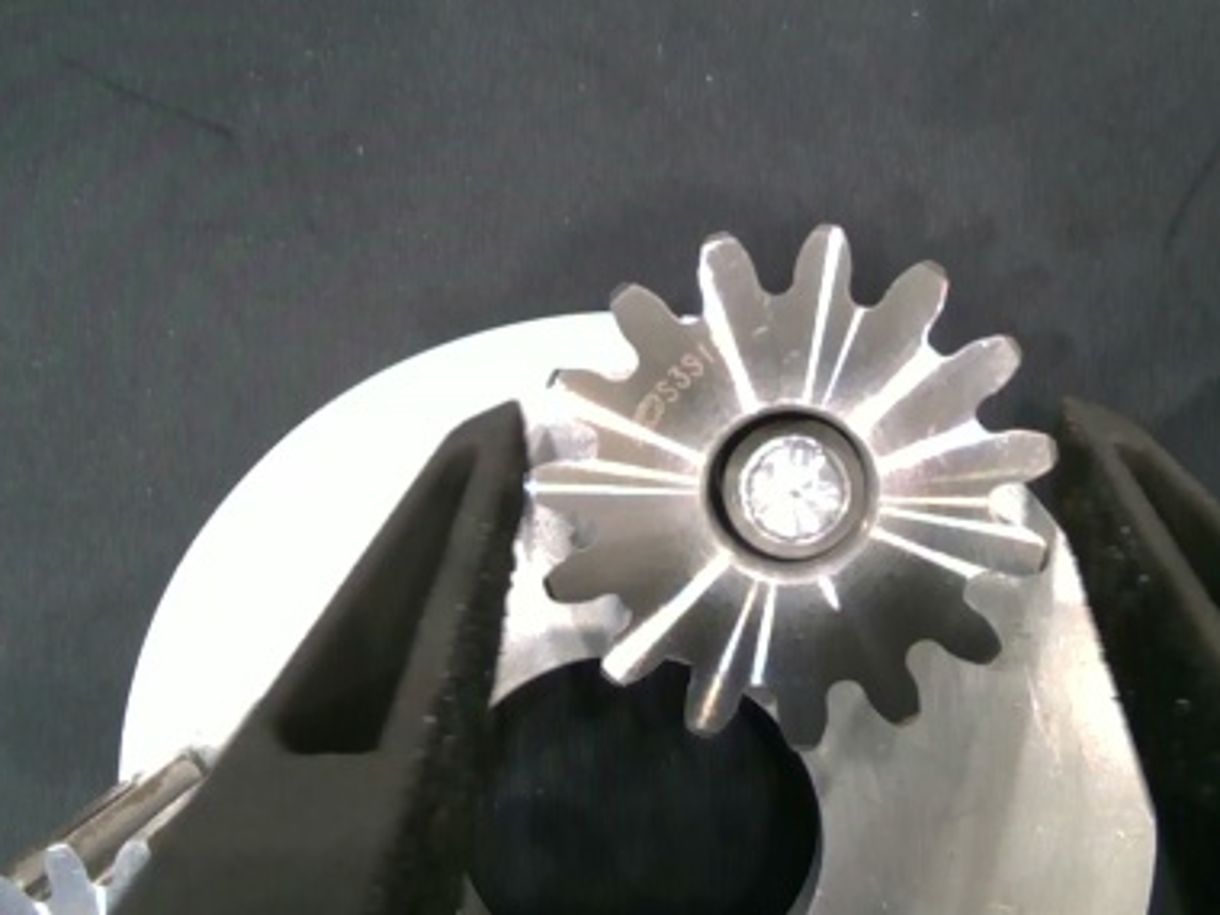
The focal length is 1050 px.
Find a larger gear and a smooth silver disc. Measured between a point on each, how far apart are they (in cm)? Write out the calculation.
Larger gear: at (797, 486), depth: about 10.4 cm
Smooth silver disc: at (296, 576), depth: about 12.8 cm
Gap in the image plane: about 6.0 cm
Depth gap = 12.8 - 10.4 = 2.4 cm
Total distance = sqrt(gap in the image plane^2 + depth gap^2) = sqrt(6.0^2 + 2.4^2) = 6.5 cm
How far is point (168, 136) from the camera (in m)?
0.135
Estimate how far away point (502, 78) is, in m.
0.134
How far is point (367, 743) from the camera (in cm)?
8.3
